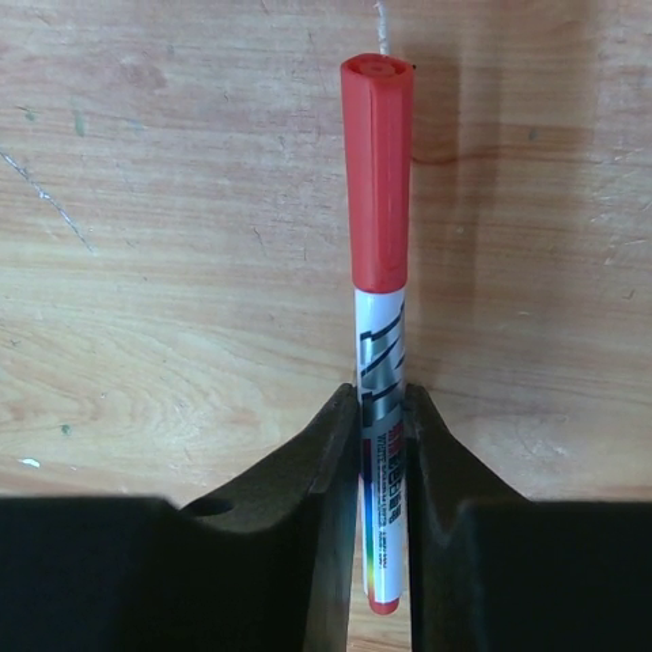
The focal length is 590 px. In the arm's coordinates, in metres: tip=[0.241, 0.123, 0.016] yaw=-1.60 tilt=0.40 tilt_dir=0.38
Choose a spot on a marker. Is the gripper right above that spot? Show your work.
Marker: at (375, 74)
Where the gripper would land: (384, 399)
Error right in the image ~ 0.004 m
Error up in the image ~ 0.079 m
Image right, in the arm's axes = (cos(yaw), sin(yaw)) = (cos(-1.60), sin(-1.60)) = (-0.029, -1.000)
Image up, in the arm's axes = (-sin(yaw), cos(yaw)) = (1.000, -0.029)
Move = error right * image right + error up * image up = 0.004 * (-0.029, -1.000) + 0.079 * (1.000, -0.029) = (0.079, -0.006) m
Goal = tip + move = (0.241, 0.123) + (0.079, -0.006) = (0.320, 0.117) m
Distance to move = sqrt(0.079**2 + (-0.006)**2) = 0.079 m
Lined up (within 0.02 m)? 0.079 >= 0.02, so no
